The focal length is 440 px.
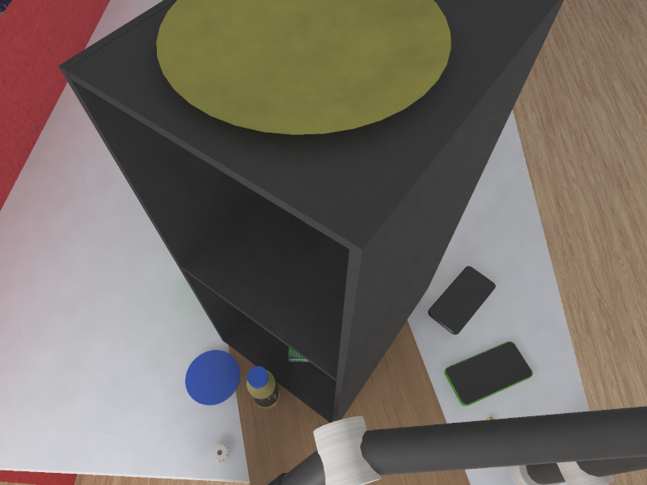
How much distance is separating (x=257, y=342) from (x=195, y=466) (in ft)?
0.714

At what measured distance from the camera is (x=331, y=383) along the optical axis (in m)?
0.761

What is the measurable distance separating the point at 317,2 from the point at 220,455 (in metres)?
0.653

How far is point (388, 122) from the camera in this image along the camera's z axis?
0.280 m

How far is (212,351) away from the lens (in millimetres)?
795

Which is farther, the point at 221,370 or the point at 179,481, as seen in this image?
the point at 179,481

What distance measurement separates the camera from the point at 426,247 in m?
0.475

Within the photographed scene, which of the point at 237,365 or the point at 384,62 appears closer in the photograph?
the point at 384,62

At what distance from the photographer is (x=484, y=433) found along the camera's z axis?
40.3 cm

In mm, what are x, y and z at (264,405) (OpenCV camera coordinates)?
(-96, 267, 722)

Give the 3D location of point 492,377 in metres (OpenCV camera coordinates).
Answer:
(0.295, 0.236, 0.767)

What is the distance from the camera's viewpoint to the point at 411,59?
29.6cm

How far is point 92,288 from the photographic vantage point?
0.864 m

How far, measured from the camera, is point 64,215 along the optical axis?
956 millimetres

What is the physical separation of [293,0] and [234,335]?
60.2 cm

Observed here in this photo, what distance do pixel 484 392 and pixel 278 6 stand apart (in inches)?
26.72

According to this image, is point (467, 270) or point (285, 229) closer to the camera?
point (285, 229)
